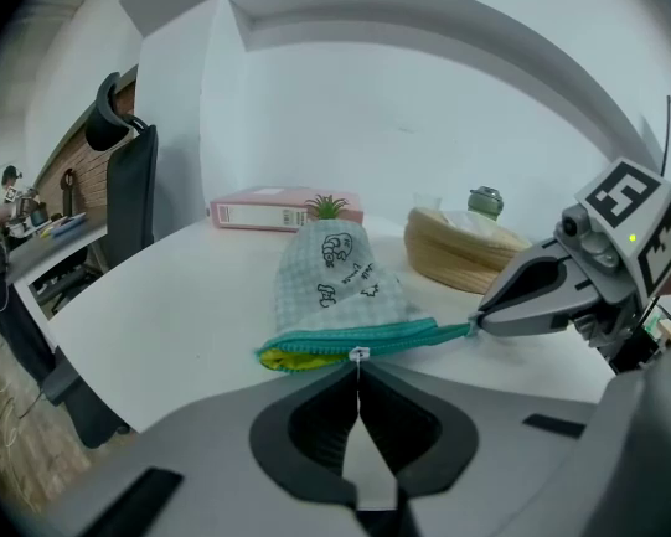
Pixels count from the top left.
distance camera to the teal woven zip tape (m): 0.127
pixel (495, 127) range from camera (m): 0.410
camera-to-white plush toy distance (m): White plush toy not found.
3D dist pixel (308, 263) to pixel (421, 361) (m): 0.137
